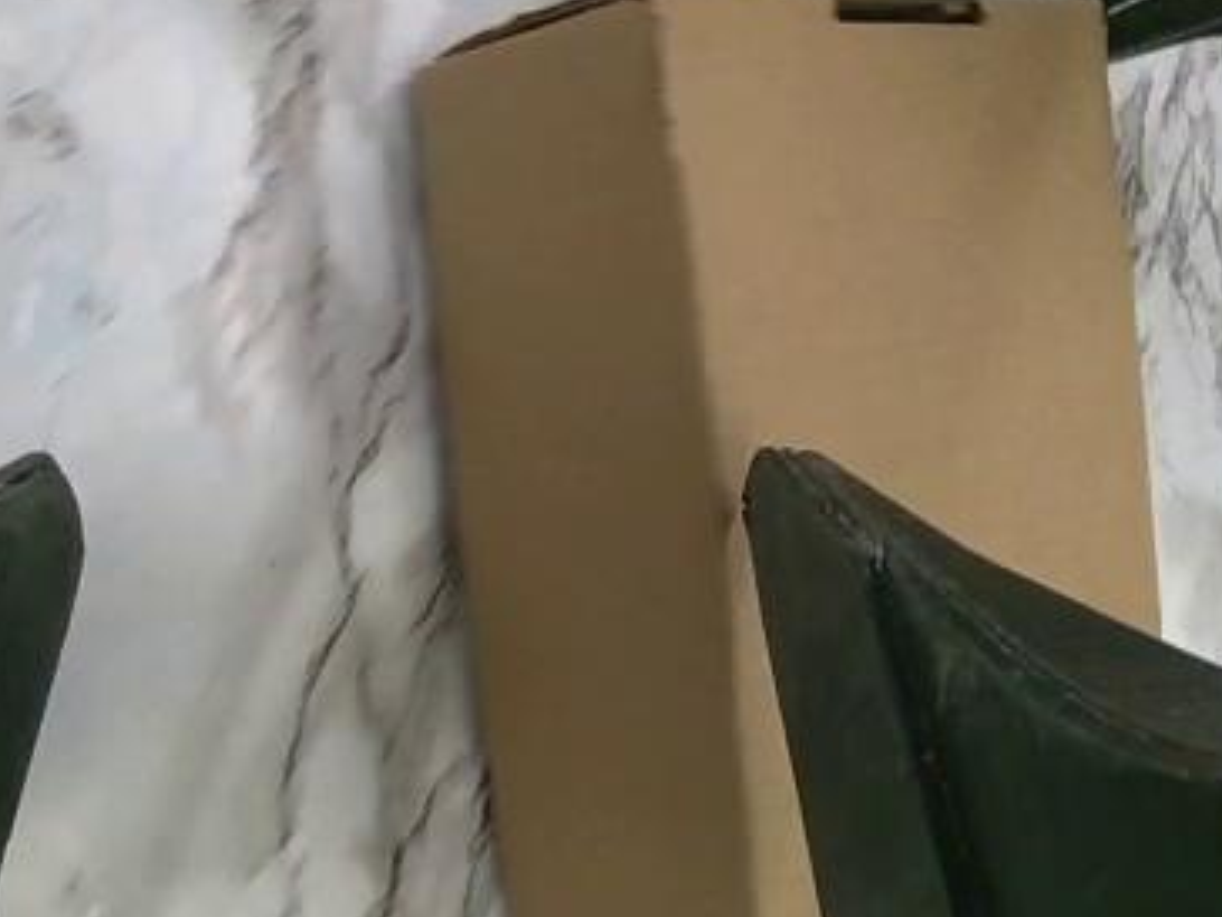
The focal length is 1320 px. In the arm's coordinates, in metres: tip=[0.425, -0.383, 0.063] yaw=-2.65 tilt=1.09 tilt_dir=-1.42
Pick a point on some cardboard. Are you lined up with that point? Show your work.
Cardboard: at (743, 216)
Spot straight below the gripper: (264, 477)
Error right in the picture ≈ 0.037 m
Error up in the picture ≈ 0.031 m
Picture right, in the arm's axes = (cos(yaw), sin(yaw)) = (cos(-2.65), sin(-2.65)) = (-0.882, -0.472)
Picture up, in the arm's axes = (-sin(yaw), cos(yaw)) = (0.472, -0.882)
Move = error right × picture right + error up × picture up = 0.037 × (-0.882, -0.472) + 0.031 × (0.472, -0.882) = (-0.018, -0.045) m
Target = tip + move = (0.425, -0.383) + (-0.018, -0.045) = (0.407, -0.428) m
Length of the move = √((-0.018)² + (-0.045)²) = 0.048 m
Lined up (within 0.02 m)? 0.048 ≥ 0.02, so no
